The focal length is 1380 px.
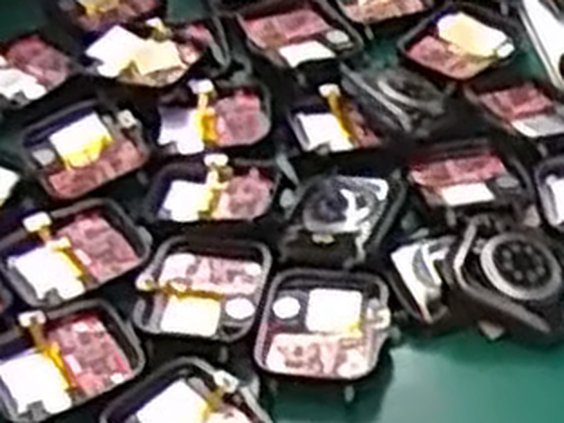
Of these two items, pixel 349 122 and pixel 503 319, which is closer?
pixel 503 319

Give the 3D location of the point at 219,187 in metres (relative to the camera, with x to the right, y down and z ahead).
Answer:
(-0.021, -0.008, 0.466)

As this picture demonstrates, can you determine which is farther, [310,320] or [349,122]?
[349,122]

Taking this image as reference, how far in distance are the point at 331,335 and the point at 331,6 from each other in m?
0.16

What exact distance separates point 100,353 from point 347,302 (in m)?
0.07

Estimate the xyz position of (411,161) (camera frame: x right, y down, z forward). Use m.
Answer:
(0.044, -0.017, 0.467)

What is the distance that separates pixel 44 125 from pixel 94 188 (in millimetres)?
40

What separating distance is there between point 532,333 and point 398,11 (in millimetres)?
174

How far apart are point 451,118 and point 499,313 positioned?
89 mm

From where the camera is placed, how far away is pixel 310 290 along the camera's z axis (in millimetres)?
425

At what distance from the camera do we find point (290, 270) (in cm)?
43.0

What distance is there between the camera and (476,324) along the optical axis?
1.384ft

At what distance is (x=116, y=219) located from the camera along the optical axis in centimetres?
45.5

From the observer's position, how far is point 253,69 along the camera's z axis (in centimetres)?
50.7

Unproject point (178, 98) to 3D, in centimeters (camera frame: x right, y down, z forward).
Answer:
(-3.6, -4.0, 49.5)

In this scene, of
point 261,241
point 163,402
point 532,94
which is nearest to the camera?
point 163,402

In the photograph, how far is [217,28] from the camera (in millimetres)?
519

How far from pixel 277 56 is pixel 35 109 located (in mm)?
87

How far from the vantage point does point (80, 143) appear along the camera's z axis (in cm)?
48.3

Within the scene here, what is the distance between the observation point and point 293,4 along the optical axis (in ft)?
1.71

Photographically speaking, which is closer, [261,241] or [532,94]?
[261,241]

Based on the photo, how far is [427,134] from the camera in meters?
0.47

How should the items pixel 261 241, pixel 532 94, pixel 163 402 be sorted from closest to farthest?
pixel 163 402 < pixel 261 241 < pixel 532 94
